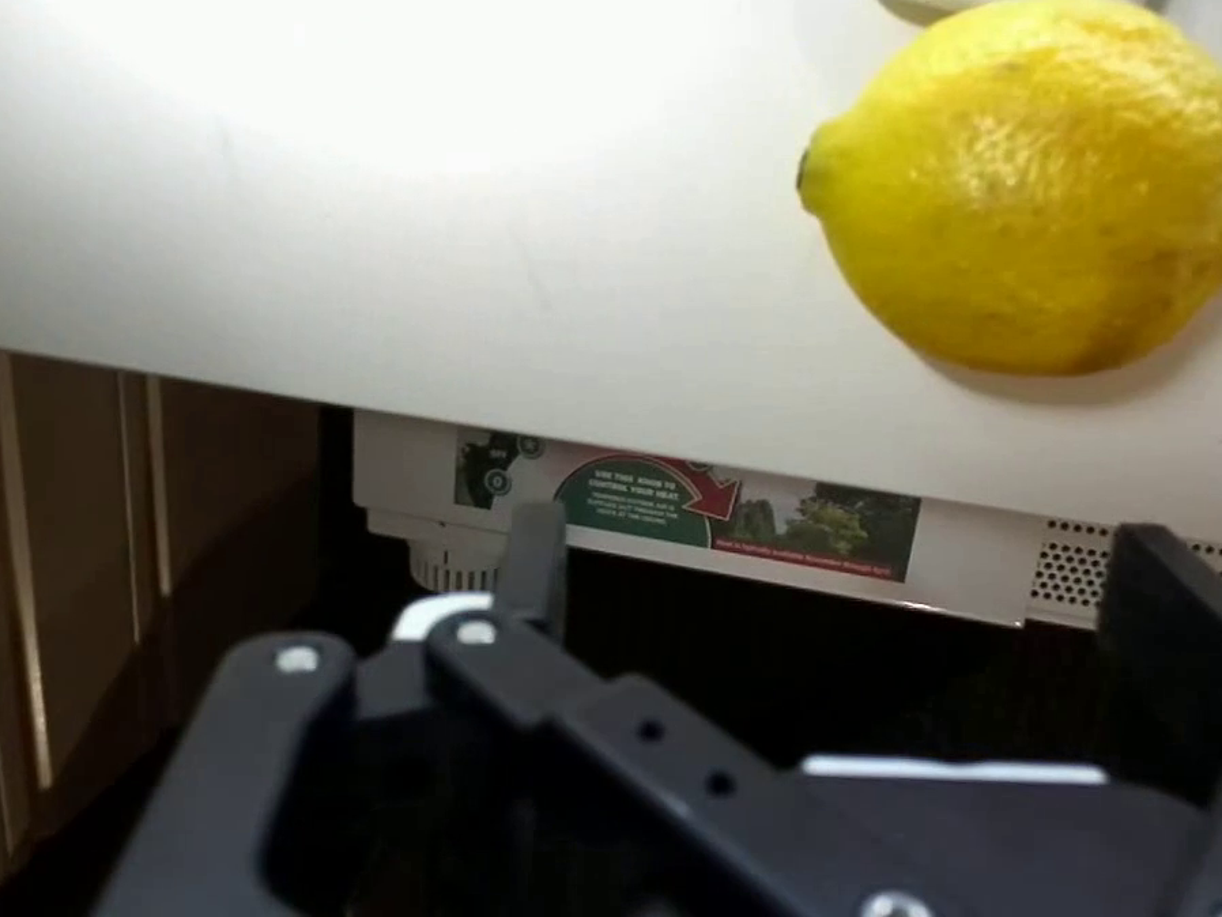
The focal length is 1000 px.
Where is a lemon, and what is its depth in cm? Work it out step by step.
Location: (1032, 191)
Opposite edges: (908, 45), (1180, 329)
Span in pixels = √((1180 - 908)² + (329 - 45)²) = 393 px
Physical span ≈ 6.7 cm
Distance from the camera = focal length · physical span / span in pixels = 1000 · 6.7 / 393 = 17.0 cm
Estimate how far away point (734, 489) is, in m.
0.43
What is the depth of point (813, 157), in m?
0.18
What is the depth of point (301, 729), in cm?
9.5
